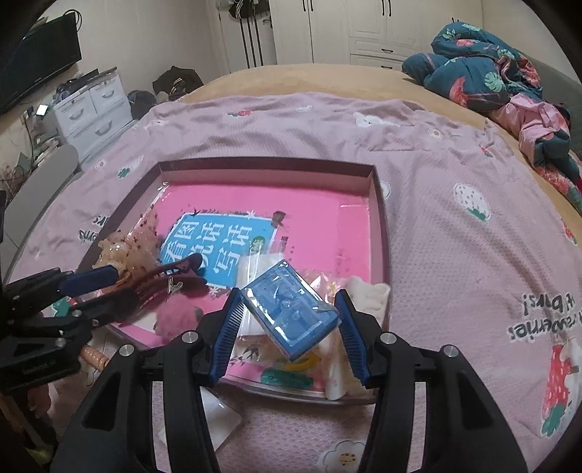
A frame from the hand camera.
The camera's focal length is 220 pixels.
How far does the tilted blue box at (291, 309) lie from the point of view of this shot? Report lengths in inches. approx. 3.9in
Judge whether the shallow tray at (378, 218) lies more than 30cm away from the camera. no
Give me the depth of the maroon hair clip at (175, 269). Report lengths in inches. approx. 6.8in
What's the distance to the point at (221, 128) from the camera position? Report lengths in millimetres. approx. 383mm
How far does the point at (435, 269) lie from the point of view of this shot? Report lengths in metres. approx. 0.171m
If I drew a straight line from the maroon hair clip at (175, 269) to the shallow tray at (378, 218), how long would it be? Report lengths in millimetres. approx. 189mm
